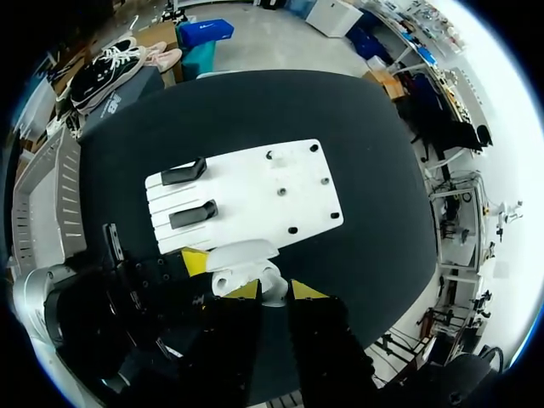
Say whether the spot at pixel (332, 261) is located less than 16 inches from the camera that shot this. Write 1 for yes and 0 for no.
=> 1
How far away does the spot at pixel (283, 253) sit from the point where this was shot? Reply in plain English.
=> Seen from the camera, the spot at pixel (283, 253) lies at a depth of 10.8 inches.
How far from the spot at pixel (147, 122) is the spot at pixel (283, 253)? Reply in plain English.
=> distance from the spot at pixel (283, 253) to the spot at pixel (147, 122) is roughly 13.0 inches
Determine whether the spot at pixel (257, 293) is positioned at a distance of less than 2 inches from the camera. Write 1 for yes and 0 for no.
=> 0
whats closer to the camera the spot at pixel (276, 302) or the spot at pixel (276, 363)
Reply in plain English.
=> Out of the spot at pixel (276, 302) and the spot at pixel (276, 363), closest to the camera is the spot at pixel (276, 302).
